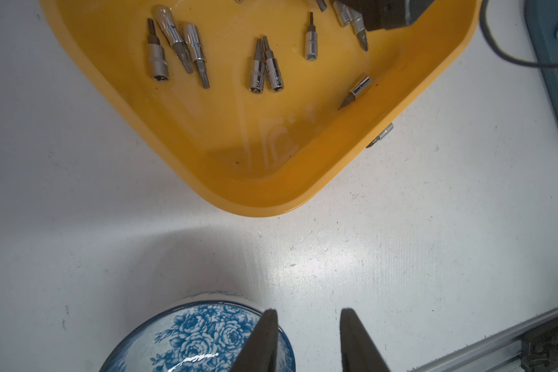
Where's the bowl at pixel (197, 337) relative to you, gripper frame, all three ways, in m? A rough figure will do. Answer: 0.07 m left, 0.09 m down, 0.04 m forward
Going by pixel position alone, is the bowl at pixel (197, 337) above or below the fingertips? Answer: below
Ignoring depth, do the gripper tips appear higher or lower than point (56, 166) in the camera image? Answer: lower
